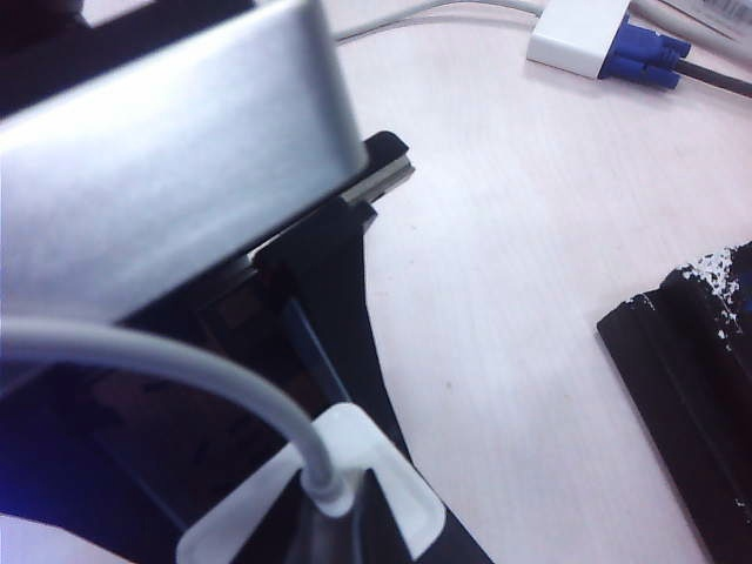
**Sliding the blue plug @ (x=640, y=55) straight sideways in the image until it meets the charger @ (x=407, y=498), which direction would it travel: right or left?**
left

**If the camera's near clipping plane were pushed steadily outward, which of the blue plug @ (x=640, y=55) or the charger @ (x=407, y=498) would get clipped first?**
the charger

**If you scatter-plot the objects' pixel coordinates on matplotlib's default y-up axes without inverting them, which of the blue plug @ (x=640, y=55) or the charger @ (x=407, y=498) is plotted lower?**
the blue plug

**If a scanner swept across the photo starting from its left edge, which would it reach first, the blue plug @ (x=640, y=55) or the charger @ (x=407, y=498)?**
the charger

**Suppose we store range-from-camera for the charger @ (x=407, y=498) and the blue plug @ (x=640, y=55). Which gets the minimum of the two ranges, the charger @ (x=407, y=498) or the blue plug @ (x=640, y=55)?**
the charger

